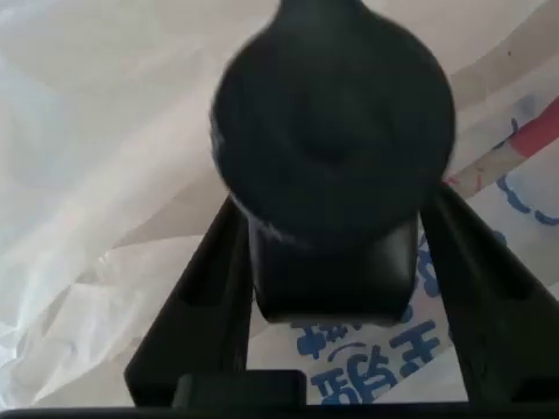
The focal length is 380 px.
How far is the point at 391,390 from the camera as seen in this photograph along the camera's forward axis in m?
0.142

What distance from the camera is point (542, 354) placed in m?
0.067

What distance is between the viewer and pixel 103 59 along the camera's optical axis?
0.422ft

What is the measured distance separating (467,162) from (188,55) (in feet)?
0.402

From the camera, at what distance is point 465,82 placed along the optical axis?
0.547 feet

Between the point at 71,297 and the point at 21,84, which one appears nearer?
the point at 21,84

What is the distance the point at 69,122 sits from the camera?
136 millimetres

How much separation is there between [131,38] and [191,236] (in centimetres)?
7.7

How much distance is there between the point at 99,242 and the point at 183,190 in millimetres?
40

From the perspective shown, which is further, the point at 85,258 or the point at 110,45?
the point at 85,258

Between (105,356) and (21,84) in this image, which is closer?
(21,84)

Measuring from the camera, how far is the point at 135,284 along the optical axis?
15.8 cm

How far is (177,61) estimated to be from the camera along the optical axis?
0.440 ft

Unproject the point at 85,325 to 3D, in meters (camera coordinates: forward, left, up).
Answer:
(0.159, 0.078, -0.047)

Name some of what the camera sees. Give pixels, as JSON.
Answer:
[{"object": "bottle", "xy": [330, 139]}]

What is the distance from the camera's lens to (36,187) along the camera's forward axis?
14.6 centimetres

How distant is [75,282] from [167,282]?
0.125 feet

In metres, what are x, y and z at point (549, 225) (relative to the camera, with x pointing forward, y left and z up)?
(0.149, -0.111, -0.007)
